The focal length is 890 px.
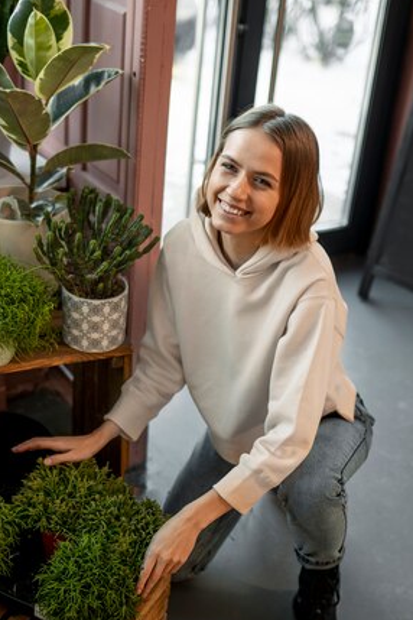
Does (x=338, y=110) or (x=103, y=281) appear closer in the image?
(x=103, y=281)

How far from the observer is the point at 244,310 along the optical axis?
5.63 ft

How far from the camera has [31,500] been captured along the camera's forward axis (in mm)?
1683

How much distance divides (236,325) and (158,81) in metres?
0.55

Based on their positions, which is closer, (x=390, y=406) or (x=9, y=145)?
(x=9, y=145)

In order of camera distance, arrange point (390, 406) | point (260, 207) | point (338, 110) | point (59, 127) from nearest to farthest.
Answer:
point (260, 207) < point (59, 127) < point (390, 406) < point (338, 110)

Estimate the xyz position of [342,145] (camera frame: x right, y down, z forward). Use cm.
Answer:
(55, -66, 360)

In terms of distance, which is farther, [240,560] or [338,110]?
[338,110]

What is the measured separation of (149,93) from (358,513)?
1190 mm

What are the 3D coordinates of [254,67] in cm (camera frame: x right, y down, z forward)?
(16, -81, 300)

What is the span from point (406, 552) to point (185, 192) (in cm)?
163

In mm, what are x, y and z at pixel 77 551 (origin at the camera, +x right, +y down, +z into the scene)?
(-230, 429, 1557)

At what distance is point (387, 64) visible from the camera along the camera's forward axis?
344 centimetres

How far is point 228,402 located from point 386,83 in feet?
6.90

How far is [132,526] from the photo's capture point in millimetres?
1626

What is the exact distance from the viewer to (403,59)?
3474 millimetres

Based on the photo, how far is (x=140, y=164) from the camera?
194 centimetres

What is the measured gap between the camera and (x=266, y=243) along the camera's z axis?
1664mm

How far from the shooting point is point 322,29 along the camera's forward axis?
327cm

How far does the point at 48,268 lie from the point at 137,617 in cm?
68

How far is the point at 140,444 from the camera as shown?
235cm

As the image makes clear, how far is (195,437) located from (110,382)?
61cm

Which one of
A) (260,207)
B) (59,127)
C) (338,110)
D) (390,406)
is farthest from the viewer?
(338,110)
